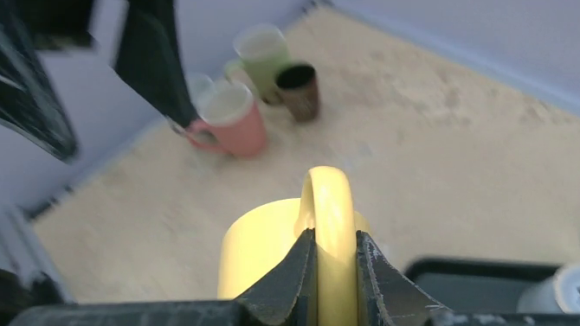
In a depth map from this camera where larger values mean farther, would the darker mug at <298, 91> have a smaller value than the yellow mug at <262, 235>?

no

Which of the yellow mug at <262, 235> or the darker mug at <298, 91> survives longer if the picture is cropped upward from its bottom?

the darker mug

